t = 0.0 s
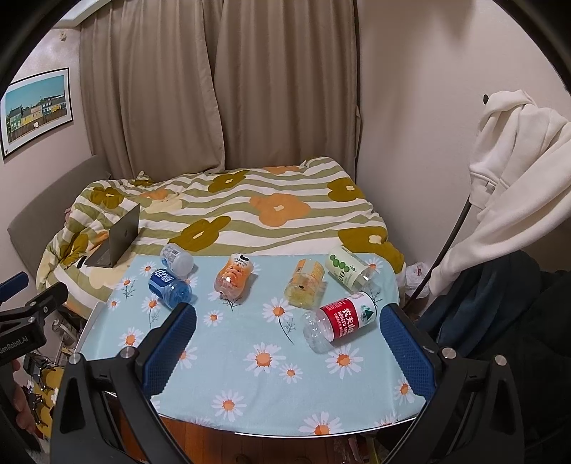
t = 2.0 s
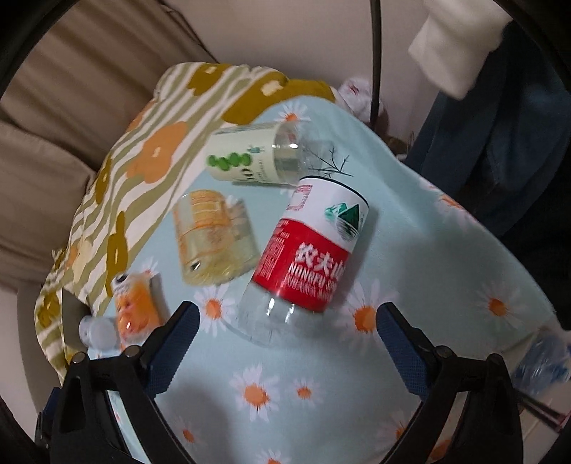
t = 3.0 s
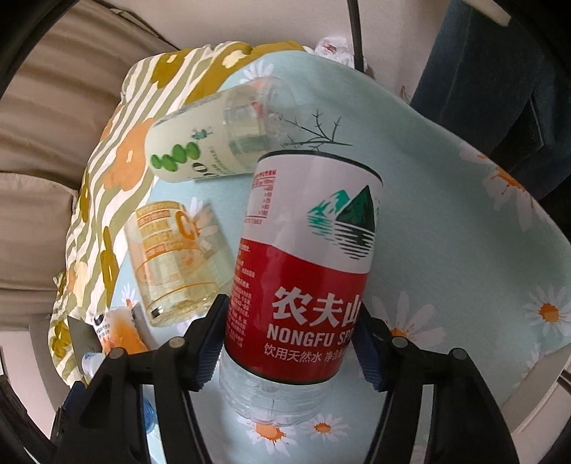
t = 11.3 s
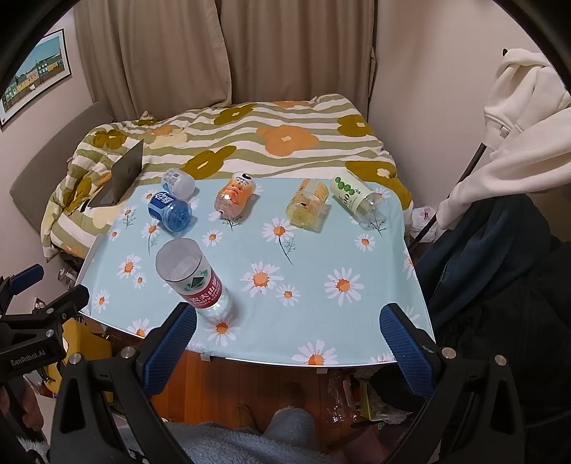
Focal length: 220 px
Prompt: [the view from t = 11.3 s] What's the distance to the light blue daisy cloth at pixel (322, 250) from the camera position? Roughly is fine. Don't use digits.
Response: thirty-eight centimetres

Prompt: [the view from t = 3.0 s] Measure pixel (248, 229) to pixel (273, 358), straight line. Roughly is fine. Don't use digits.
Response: five centimetres

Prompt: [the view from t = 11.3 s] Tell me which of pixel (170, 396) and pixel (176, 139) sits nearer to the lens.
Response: pixel (170, 396)

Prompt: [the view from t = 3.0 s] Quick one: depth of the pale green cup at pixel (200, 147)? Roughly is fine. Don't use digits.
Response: twelve centimetres

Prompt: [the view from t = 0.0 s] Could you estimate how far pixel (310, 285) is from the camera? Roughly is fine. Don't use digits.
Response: thirty-nine centimetres

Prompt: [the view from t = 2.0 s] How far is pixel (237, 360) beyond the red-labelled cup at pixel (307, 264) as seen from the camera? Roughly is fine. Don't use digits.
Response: six centimetres

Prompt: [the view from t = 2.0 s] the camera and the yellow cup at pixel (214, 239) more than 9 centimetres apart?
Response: yes

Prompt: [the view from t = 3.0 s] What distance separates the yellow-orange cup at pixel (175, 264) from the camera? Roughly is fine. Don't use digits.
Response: thirteen centimetres

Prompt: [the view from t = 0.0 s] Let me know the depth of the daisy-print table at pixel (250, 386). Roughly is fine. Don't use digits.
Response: twenty-nine centimetres

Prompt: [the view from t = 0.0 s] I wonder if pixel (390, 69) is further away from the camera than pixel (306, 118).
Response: no

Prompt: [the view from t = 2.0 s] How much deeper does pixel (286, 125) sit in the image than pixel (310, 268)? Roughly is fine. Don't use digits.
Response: four centimetres

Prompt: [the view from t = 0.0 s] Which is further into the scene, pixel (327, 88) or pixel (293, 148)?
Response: pixel (293, 148)

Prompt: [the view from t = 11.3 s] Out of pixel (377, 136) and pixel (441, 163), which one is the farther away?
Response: pixel (377, 136)

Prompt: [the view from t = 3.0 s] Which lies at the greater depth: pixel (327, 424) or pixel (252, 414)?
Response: pixel (327, 424)

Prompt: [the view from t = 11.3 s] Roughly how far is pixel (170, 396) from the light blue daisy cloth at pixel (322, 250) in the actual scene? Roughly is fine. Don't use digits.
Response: one hundred six centimetres

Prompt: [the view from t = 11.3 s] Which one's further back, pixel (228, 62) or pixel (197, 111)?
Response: pixel (197, 111)

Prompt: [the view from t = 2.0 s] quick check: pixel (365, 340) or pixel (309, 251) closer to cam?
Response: pixel (309, 251)

